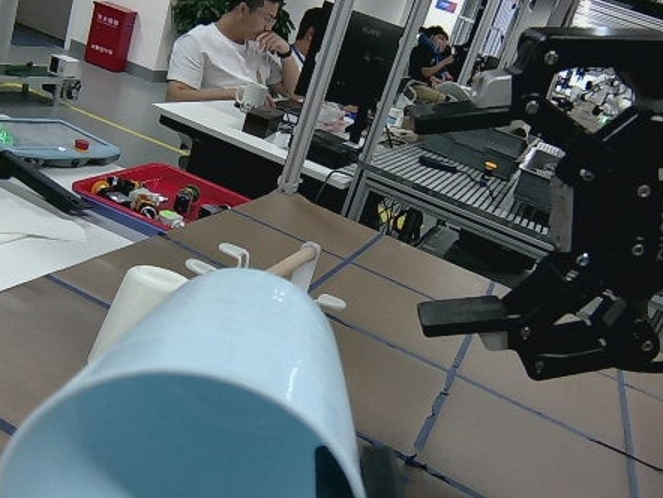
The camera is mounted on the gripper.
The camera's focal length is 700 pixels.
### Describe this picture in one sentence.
A light blue cup and a white cup are on a brown work surface marked with blue lines, with black gripper parts nearby and people sitting at desks in the background.

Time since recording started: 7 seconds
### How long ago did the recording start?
The recording started 7 seconds ago.

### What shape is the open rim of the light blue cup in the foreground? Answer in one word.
Round

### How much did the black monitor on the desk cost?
I can't tell the monitor's price from the photo.

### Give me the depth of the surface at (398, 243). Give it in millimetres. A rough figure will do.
1383mm.

